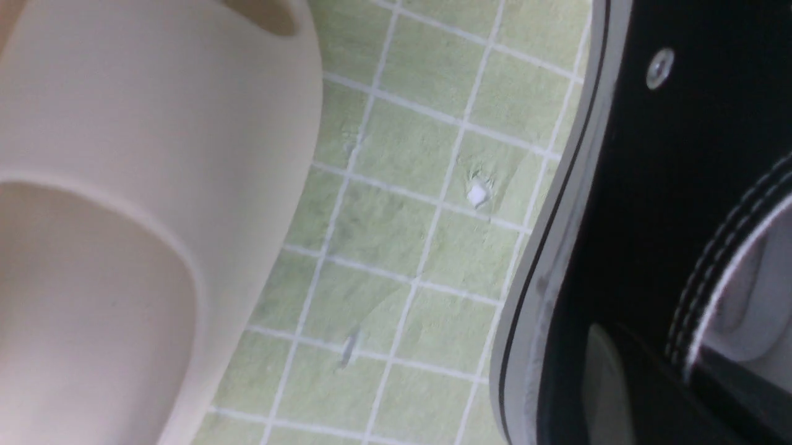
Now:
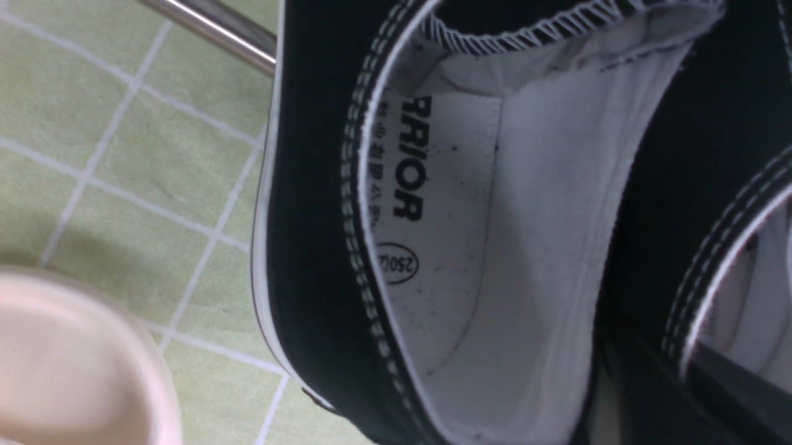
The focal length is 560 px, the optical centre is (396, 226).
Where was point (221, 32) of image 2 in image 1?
out of view
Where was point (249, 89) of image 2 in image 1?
out of view
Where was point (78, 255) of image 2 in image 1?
out of view
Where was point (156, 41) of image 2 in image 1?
out of view
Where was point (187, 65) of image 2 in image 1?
out of view
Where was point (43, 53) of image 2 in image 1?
out of view
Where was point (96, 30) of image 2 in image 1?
out of view
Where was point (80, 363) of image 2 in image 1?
out of view
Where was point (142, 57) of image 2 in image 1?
out of view
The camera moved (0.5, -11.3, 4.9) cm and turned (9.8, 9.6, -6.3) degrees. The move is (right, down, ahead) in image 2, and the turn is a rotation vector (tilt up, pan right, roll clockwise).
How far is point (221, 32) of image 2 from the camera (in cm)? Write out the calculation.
Same point in image 1: out of view, so can't triangulate
Estimated depth ≈ 22.7 cm
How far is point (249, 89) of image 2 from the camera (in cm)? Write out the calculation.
Same point in image 1: out of view, so can't triangulate
Estimated depth ≈ 23.3 cm
